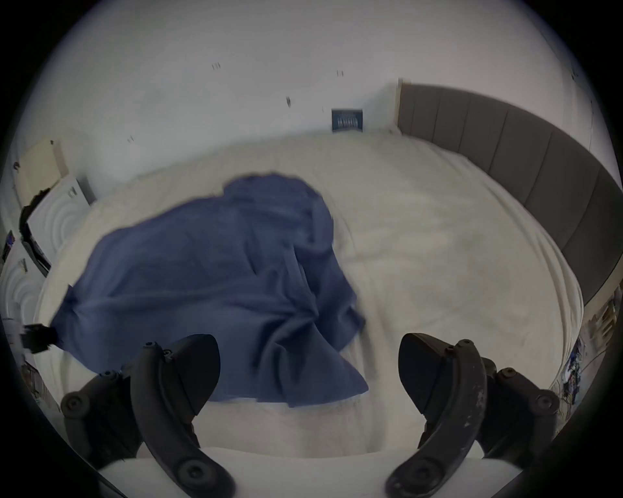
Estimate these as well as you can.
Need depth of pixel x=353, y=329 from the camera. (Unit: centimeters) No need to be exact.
Around 17 cm.

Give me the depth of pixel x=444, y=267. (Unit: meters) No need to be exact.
Around 0.21 m.

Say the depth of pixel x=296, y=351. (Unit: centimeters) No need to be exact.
Around 15 cm.

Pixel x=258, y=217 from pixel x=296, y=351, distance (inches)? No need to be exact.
Around 8 in.

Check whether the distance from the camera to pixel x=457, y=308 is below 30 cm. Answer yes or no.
Yes.

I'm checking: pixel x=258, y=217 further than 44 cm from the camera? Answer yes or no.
No.

